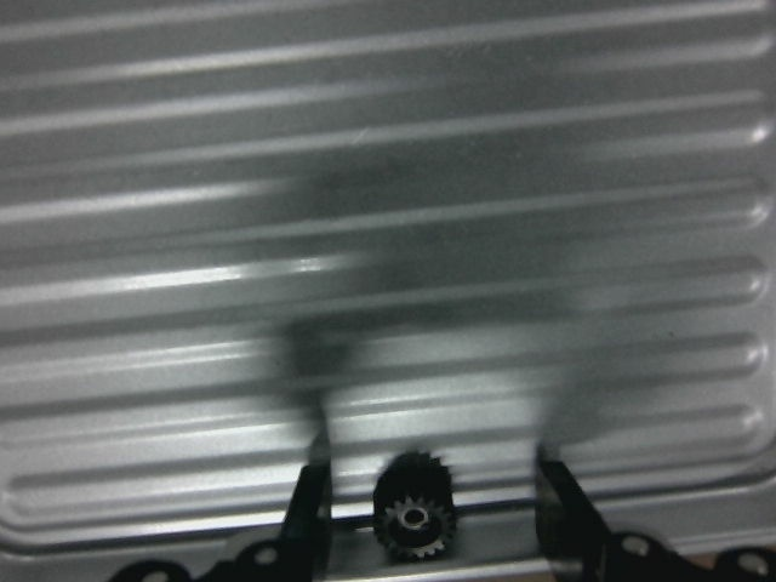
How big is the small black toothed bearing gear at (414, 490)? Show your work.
Real size ≈ 2.8 cm
Edges: (414, 452), (414, 558)
Size in the image = 558 - 452 = 106 px
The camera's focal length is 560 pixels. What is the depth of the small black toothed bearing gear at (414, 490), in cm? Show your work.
Depth = focal length · real size / size in the image = 560 · 2.8 / 106 = 14.8 cm
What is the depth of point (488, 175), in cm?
13.9
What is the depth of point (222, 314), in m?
0.146
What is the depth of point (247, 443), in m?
0.154
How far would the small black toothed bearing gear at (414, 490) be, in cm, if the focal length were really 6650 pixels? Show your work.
Depth = focal length · real size / size in the image = 6650 · 2.8 / 106 = 175.7 cm
